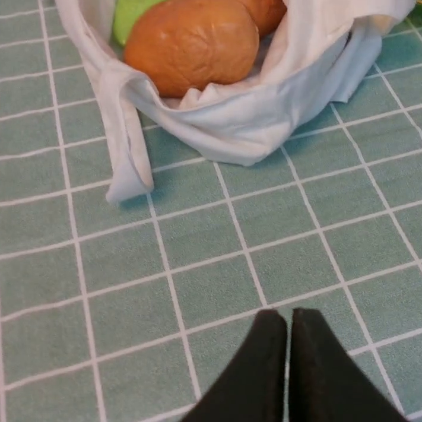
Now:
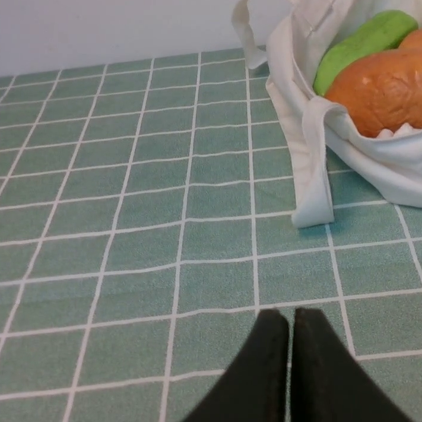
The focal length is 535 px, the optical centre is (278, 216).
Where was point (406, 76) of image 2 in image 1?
[203, 32]
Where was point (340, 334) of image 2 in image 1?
[169, 311]
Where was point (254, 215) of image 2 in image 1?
[69, 190]
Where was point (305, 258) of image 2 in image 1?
[129, 234]
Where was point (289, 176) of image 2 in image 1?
[103, 137]
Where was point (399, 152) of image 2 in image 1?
[205, 119]
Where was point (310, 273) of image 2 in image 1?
[134, 250]
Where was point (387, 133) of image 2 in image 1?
[193, 94]
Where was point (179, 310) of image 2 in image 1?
[3, 313]
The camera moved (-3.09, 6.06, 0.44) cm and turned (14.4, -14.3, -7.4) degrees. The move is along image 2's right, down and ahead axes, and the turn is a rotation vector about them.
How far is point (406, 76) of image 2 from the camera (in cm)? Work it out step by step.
In image 1: (203, 32)
Lens distortion: small
With the camera's turn undone = (203, 32) rotated by (-14.4, 14.3, 7.4) degrees = (353, 174)
Parallax in y = 174 - 76 = 98 px
Pixels from centre = 174 - 216 = -42 px
Depth = (focal length * move down - pixels from centre * move ahead) / parallax = (535 * 6.06 - (-42) * 0.44) / 98 = (3242.1 - (-18.48)) / 98 = 3260.58 / 98 = 33.3 cm
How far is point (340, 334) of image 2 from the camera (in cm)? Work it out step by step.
In image 1: (169, 311)
Lens distortion: small
With the camera's turn undone = (169, 311) rotated by (-14.4, 14.3, 7.4) degrees = (280, 448)
Parallax in y = 448 - 334 = 114 px
Pixels from centre = 448 - 216 = 232 px
Depth = (focal length * move down - pixels from centre * move ahead) / parallax = (535 * 6.06 - 232 * 0.44) / 114 = (3242.1 - 102.08) / 114 = 3140.02 / 114 = 27.5 cm
